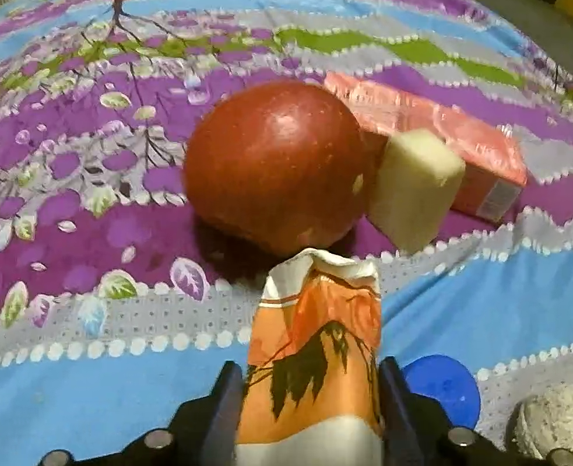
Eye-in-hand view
Is the spot at pixel <165, 389> set back farther from the camera than the orange tissue pack? yes
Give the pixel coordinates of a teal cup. not in view
